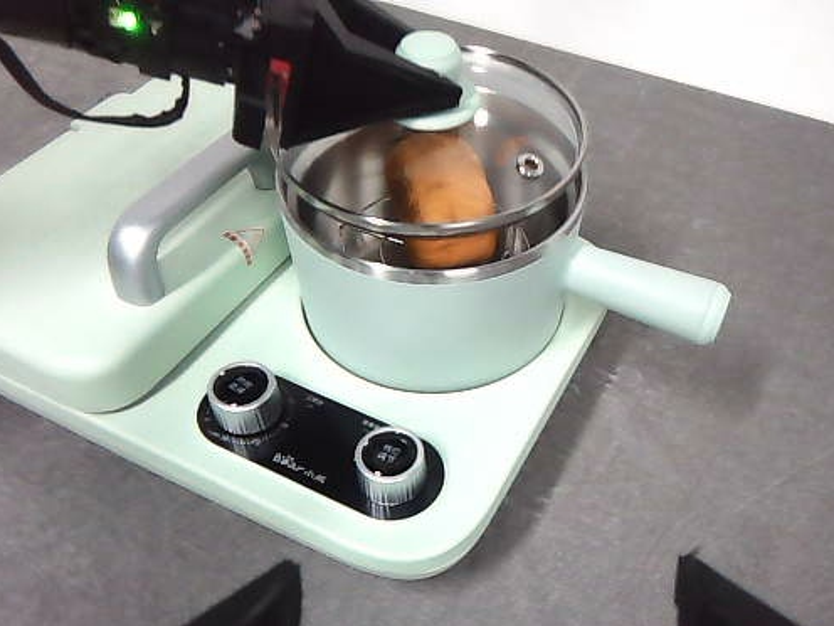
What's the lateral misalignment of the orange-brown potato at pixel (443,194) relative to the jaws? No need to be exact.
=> left by 2 cm
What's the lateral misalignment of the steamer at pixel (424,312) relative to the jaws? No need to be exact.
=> left by 3 cm
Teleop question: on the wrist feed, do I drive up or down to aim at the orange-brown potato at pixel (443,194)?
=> up
